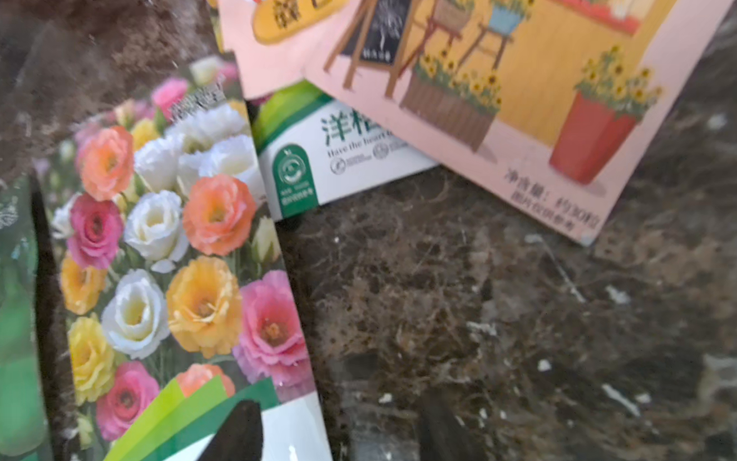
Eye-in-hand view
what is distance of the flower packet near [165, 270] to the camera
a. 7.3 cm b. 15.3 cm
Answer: b
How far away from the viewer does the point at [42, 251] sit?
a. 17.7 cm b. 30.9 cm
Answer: a
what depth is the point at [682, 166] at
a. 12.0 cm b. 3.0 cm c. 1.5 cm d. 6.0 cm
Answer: a
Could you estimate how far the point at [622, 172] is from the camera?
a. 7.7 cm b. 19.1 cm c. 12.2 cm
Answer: c
